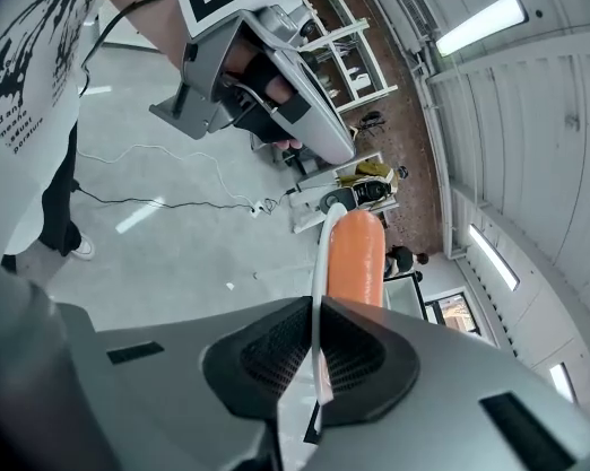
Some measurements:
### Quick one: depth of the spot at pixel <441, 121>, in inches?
approx. 77.9 inches

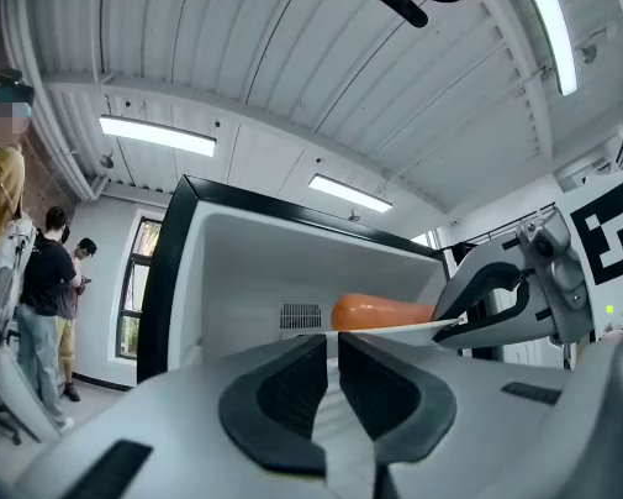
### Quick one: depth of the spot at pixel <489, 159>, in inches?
approx. 68.0 inches

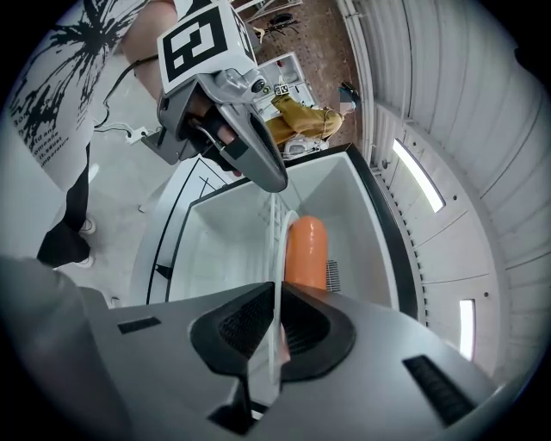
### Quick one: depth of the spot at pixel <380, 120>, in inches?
approx. 71.7 inches

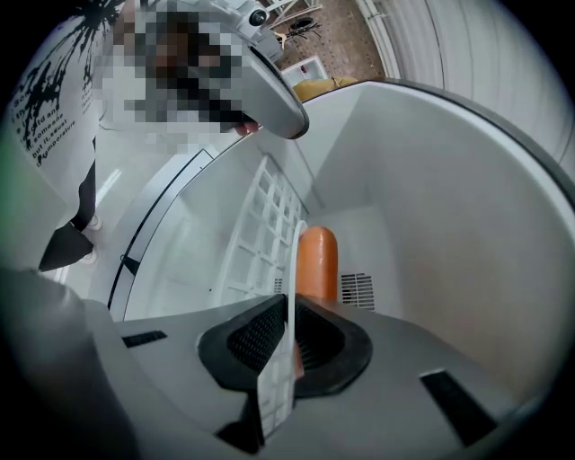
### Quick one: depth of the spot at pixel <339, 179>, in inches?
approx. 7.9 inches

